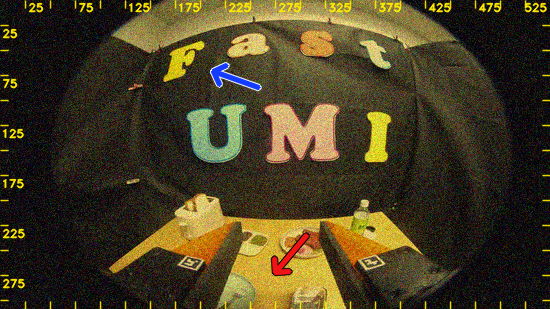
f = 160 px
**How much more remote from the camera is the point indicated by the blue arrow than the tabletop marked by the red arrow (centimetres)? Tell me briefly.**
Something like 34.9 centimetres.

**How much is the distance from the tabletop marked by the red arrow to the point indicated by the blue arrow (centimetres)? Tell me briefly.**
Around 107.6 centimetres.

